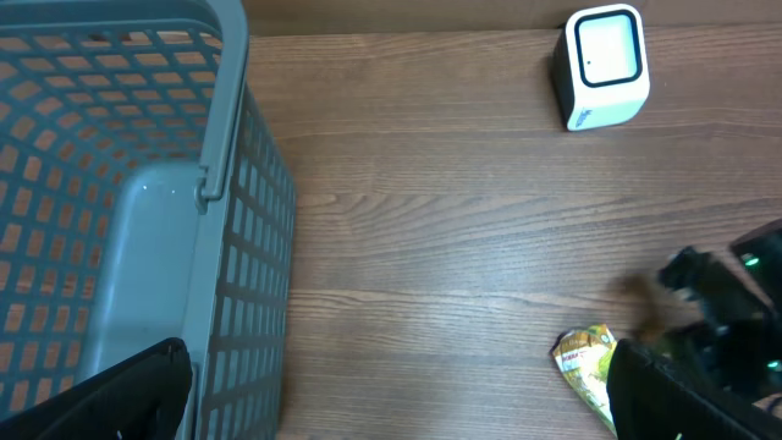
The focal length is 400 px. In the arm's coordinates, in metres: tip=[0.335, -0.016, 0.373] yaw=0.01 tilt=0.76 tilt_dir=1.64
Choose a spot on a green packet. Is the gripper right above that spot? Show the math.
Green packet: pixel (574, 358)
Where the gripper would land: (408, 348)
Offset right in the picture: about 0.176 m
Offset up in the picture: about -0.009 m
Picture right, in the arm's axes = (cos(yaw), sin(yaw)) = (cos(0.01), sin(0.01)) = (1.000, 0.010)
Picture up, in the arm's axes = (-sin(yaw), cos(yaw)) = (-0.010, 1.000)
Move = offset right * picture right + offset up * picture up = 0.176 * (1.000, 0.010) + (-0.009) * (-0.010, 1.000) = (0.176, -0.007) m
Goal = tip + move = (0.335, -0.016) + (0.176, -0.007) = (0.511, -0.023) m
Length of the move = sqrt(0.176^2 + (-0.007)^2) = 0.176 m
Lined up (within 0.02 m)? 0.176 >= 0.02, so no
